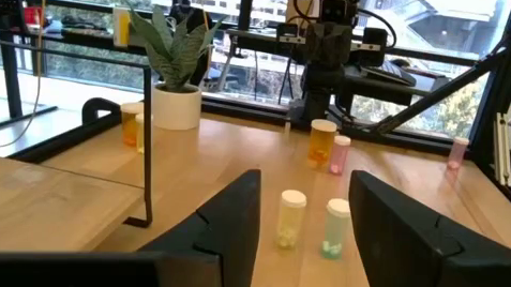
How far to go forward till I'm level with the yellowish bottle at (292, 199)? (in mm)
About 223 millimetres.

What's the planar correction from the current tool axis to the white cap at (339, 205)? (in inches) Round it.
Right: 2 inches / down: 6 inches.

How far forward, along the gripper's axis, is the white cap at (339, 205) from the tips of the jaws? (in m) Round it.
About 0.22 metres.

